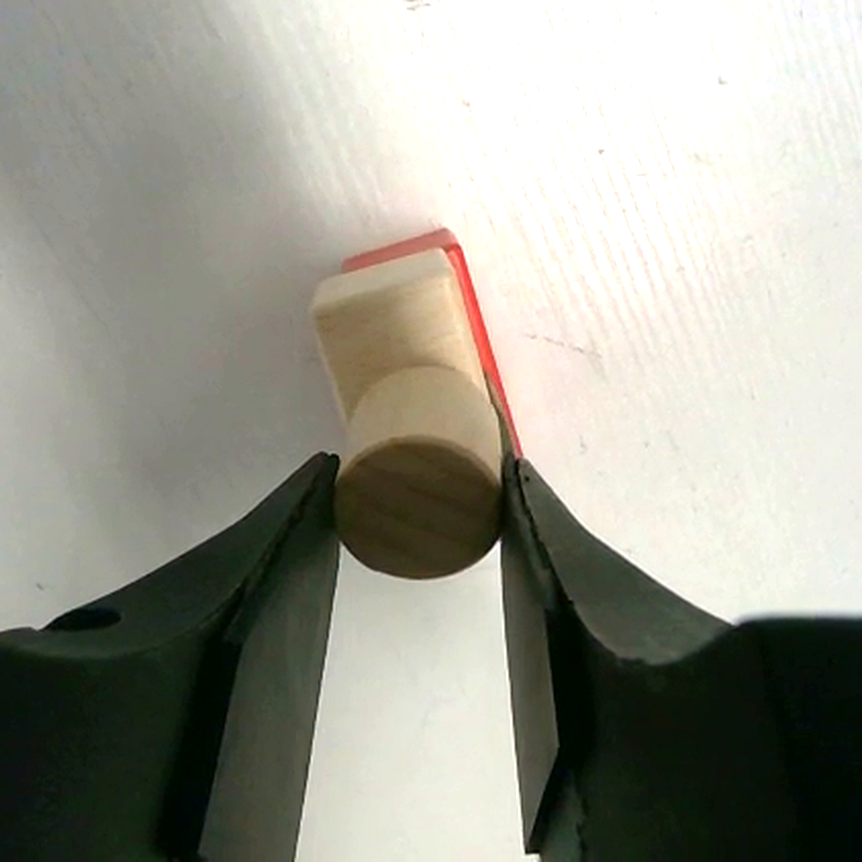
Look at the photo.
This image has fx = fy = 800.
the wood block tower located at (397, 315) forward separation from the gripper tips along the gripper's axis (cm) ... 2.6
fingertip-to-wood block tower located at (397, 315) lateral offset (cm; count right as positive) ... -0.5
